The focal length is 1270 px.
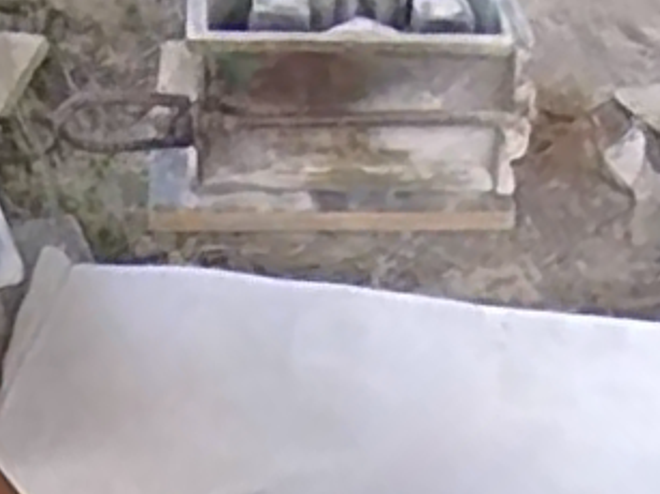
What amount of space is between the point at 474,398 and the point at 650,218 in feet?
0.806

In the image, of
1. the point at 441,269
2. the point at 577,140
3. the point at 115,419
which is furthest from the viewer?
the point at 577,140

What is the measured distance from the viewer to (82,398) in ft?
2.220

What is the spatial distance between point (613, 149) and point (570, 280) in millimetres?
137

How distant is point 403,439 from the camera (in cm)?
69.9

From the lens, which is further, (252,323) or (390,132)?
(390,132)

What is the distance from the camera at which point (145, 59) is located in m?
1.068

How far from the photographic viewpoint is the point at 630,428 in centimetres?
70.5

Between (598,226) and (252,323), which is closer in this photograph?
(252,323)

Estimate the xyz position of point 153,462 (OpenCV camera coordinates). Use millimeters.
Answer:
(-91, 112, 659)

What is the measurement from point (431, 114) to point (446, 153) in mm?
39

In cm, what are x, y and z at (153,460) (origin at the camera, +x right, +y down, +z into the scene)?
(-9.1, 11.1, 66.0)

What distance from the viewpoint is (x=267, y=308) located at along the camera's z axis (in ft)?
2.412

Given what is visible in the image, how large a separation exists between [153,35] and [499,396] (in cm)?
52.8

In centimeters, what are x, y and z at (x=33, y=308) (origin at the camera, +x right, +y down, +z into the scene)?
(-16.7, 3.5, 71.2)

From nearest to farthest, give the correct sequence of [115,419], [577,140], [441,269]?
[115,419], [441,269], [577,140]

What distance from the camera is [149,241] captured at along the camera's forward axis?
859mm

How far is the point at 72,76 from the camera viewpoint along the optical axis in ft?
3.346

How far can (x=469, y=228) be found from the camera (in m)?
0.872

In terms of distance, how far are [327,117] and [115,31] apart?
327 mm

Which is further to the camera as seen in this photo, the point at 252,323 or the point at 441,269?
the point at 441,269

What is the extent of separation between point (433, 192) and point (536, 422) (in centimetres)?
22.1

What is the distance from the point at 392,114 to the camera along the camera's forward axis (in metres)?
0.842
